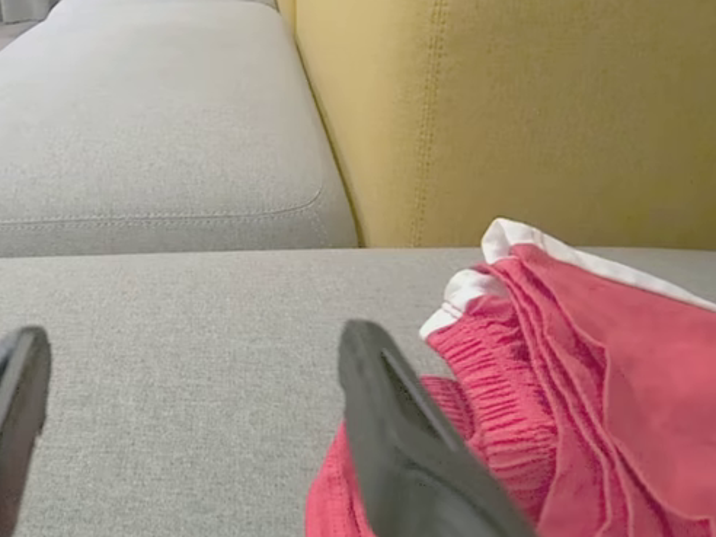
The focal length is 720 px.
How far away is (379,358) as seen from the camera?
0.10 metres

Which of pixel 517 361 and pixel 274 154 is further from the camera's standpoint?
pixel 274 154

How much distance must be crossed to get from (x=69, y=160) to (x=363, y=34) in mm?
315

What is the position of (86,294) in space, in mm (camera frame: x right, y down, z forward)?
(-165, 16, 419)

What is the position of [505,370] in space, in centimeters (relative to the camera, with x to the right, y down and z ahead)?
(4.6, 3.3, 24.6)

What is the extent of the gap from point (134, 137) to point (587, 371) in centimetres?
59.3

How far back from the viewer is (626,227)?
0.64 meters

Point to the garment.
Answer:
(677, 492)

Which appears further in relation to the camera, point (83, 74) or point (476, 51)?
point (83, 74)

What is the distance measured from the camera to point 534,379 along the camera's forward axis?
0.24 metres

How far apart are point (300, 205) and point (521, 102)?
0.21 metres

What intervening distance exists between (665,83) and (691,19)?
45 millimetres

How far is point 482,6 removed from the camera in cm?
54.6

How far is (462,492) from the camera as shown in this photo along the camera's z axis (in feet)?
0.26

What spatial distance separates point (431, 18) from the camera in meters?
0.56

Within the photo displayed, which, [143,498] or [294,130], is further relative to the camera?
[294,130]

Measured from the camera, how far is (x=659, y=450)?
0.24m

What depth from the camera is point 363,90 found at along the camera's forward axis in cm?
71.8
